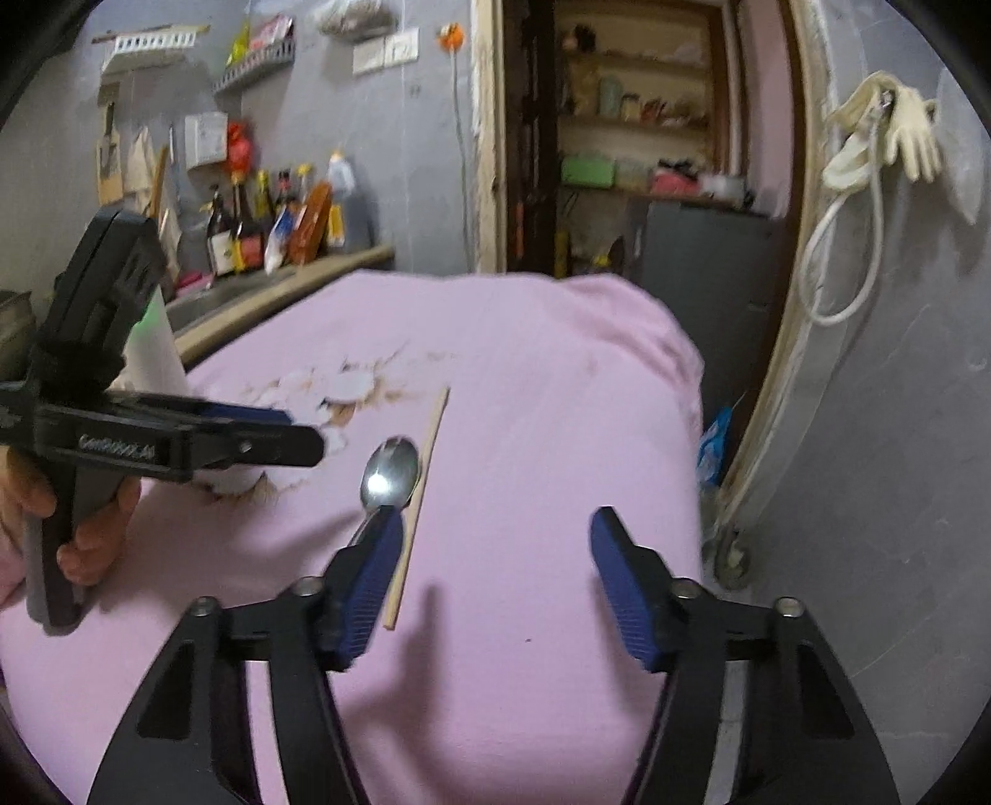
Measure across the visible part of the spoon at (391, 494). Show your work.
Physical size ≈ 2.7 cm
Edge pixels: (361, 485), (410, 500)
Size in pixels = sqrt((410 - 361)^2 + (500 - 485)^2) = 51 px
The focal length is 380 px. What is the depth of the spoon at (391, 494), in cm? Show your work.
Depth = focal length * physical size / size in pixels = 380 * 2.7 / 51 = 20.1 cm
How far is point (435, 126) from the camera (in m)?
0.634
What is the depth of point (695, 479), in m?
0.203
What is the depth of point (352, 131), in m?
0.674
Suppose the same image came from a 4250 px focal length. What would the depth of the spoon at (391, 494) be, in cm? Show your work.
Depth = focal length * physical size / size in pixels = 4250 * 2.7 / 51 = 225.0 cm
